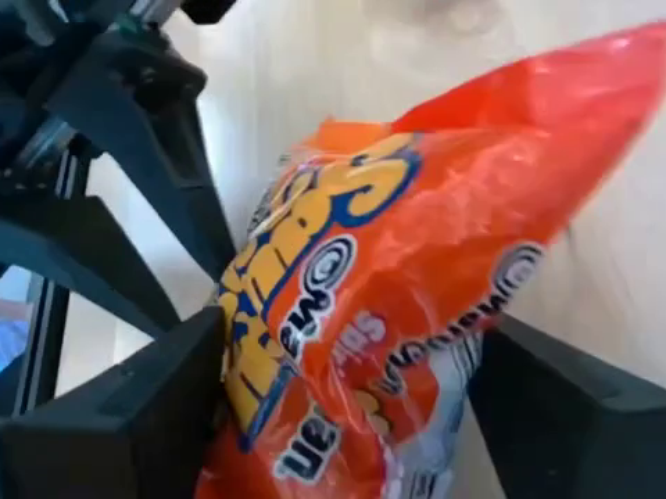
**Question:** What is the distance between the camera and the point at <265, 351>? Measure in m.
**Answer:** 0.082

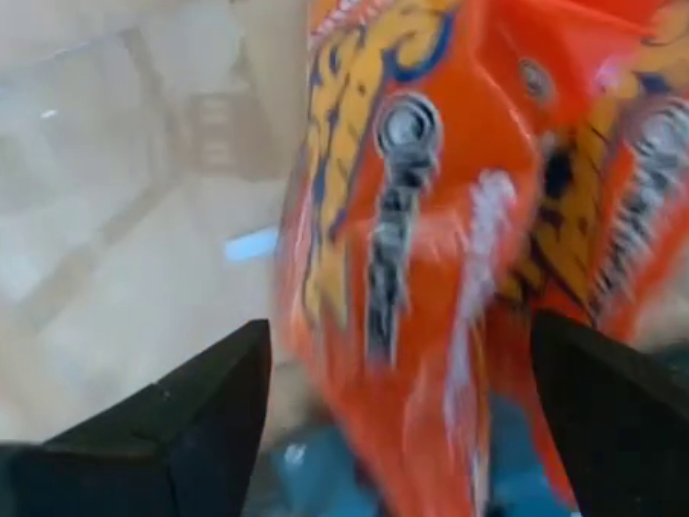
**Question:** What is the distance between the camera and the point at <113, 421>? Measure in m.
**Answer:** 0.062

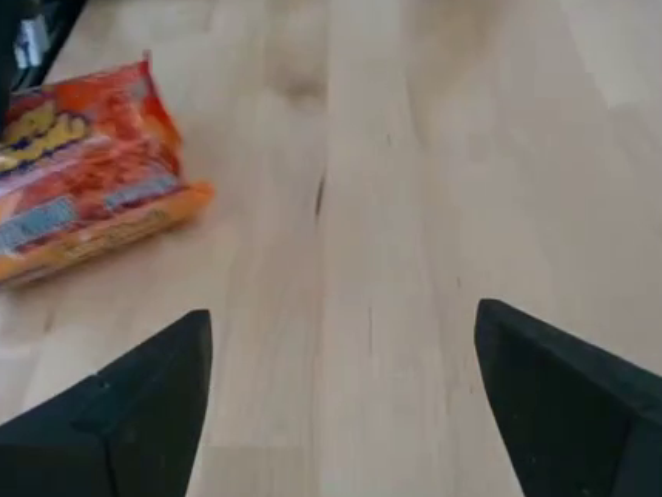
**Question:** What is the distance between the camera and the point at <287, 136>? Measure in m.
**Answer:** 0.279

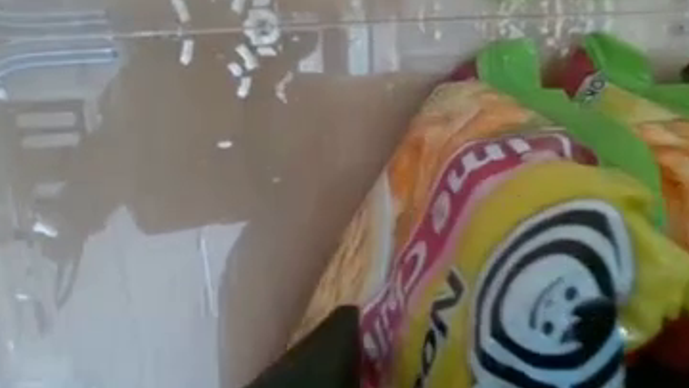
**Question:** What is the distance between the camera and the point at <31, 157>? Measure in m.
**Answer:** 0.132

